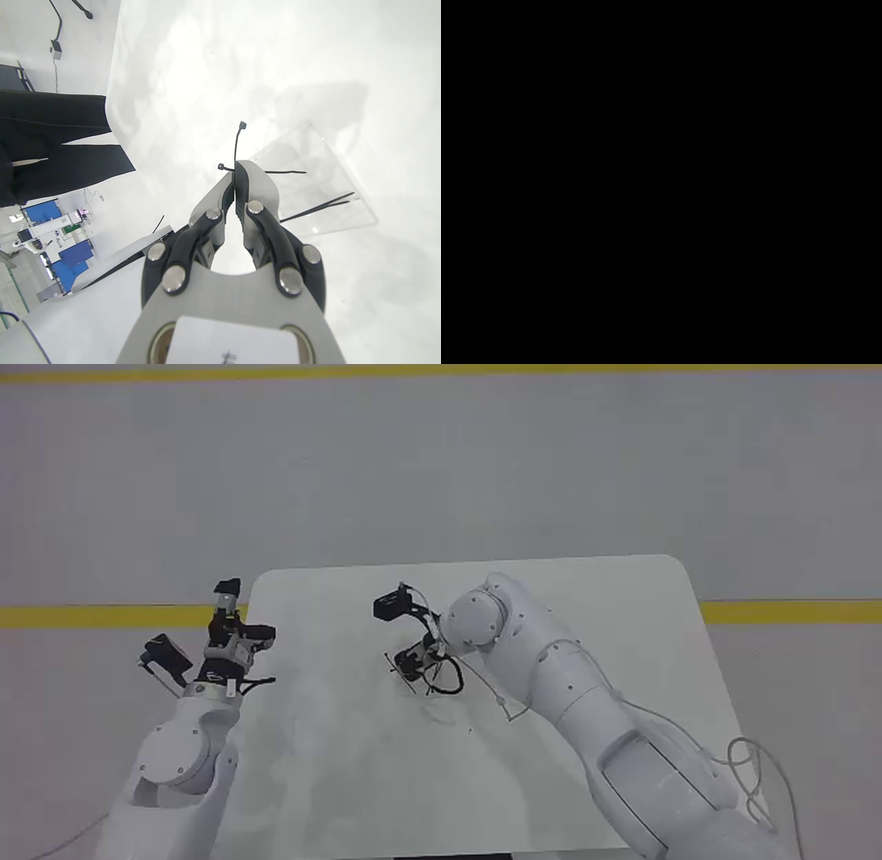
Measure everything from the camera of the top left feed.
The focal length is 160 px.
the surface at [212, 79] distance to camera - 0.19 m
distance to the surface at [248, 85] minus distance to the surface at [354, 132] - 0.04 m
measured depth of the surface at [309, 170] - 0.16 m
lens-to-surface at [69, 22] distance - 1.64 m
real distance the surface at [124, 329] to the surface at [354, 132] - 0.48 m
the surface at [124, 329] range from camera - 0.29 m
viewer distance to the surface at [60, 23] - 1.75 m
